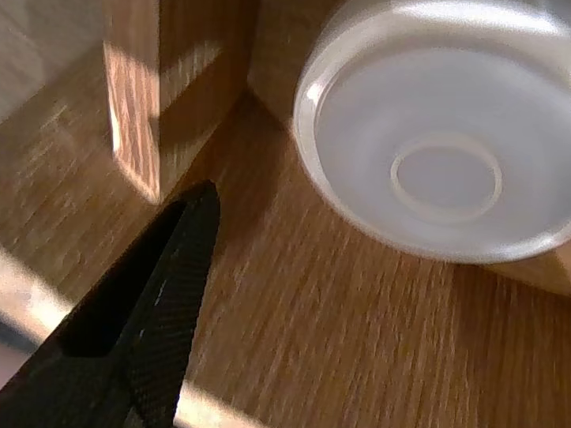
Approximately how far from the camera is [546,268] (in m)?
0.205

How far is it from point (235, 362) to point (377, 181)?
0.226 ft

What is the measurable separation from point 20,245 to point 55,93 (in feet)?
0.134

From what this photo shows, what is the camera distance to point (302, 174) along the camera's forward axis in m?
0.197

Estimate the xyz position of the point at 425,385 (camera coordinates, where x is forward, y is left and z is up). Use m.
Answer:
(0.179, -0.050, -0.062)

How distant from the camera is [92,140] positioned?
140 millimetres

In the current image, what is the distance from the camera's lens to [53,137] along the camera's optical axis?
133 mm

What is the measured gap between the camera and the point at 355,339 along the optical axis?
0.587 feet

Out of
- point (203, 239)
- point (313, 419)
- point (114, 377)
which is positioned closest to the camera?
point (114, 377)

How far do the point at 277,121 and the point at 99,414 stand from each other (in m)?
0.144

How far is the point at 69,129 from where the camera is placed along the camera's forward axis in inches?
5.35

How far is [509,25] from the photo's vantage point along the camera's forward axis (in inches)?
3.62

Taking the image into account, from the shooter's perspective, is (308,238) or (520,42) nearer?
(520,42)

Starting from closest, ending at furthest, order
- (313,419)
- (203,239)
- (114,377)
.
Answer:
(114,377)
(203,239)
(313,419)

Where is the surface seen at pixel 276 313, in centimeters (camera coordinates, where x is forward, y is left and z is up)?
(16.7, 0.2, -3.2)

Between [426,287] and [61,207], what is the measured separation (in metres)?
0.135

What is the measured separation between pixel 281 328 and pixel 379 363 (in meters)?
0.039

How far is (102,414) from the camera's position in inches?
2.70

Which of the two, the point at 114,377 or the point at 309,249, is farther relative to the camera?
the point at 309,249

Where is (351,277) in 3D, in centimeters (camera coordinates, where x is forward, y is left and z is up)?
(19.1, -2.5, -2.4)

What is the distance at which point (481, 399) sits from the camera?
181 millimetres

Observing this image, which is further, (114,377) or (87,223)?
(87,223)
